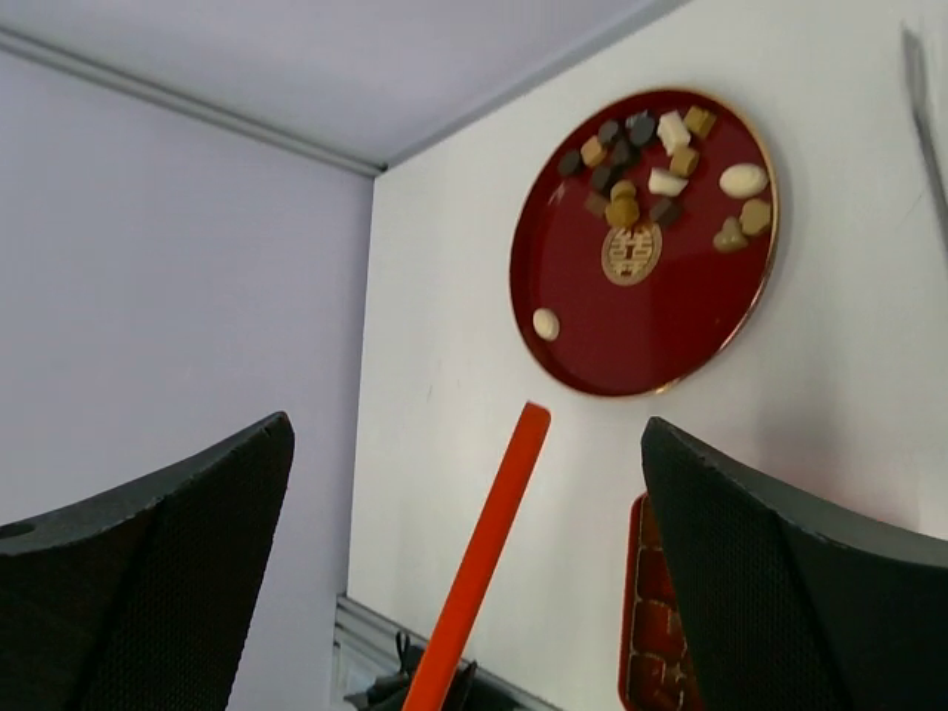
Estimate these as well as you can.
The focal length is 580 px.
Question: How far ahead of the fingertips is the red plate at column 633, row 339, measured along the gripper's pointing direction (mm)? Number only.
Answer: 288

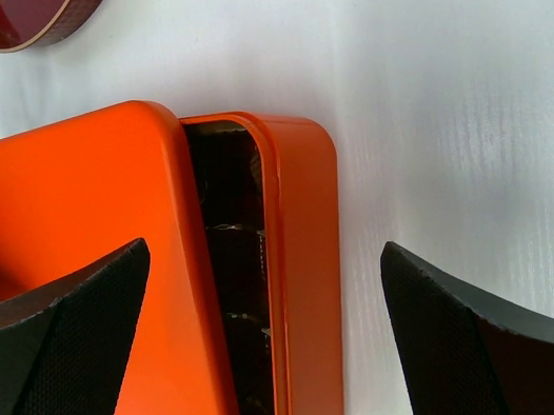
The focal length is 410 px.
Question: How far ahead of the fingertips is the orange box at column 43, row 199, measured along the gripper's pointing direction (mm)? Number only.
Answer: 50

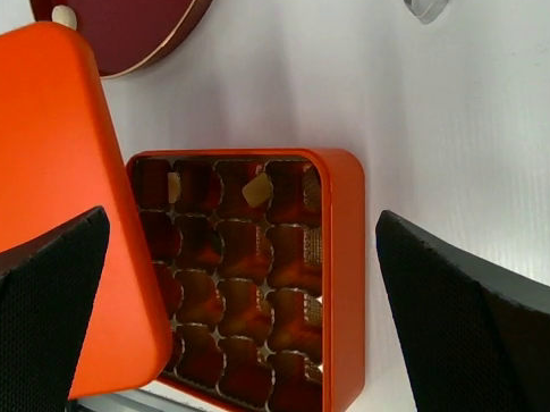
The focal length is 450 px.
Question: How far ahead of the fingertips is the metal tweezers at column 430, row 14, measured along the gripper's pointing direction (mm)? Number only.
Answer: 165

